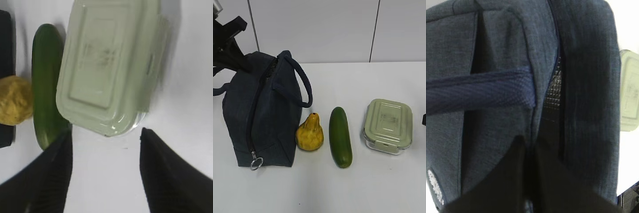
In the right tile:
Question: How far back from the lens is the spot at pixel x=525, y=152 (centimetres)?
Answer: 10.4 cm.

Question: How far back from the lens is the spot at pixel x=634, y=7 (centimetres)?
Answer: 45.8 cm.

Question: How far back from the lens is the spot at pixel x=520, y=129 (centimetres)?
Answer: 11.9 cm.

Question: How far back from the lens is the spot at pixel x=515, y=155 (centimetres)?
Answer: 9.4 cm.

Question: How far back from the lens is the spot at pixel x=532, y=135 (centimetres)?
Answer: 11.4 cm.

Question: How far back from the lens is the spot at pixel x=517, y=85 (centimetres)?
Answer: 10.8 cm.

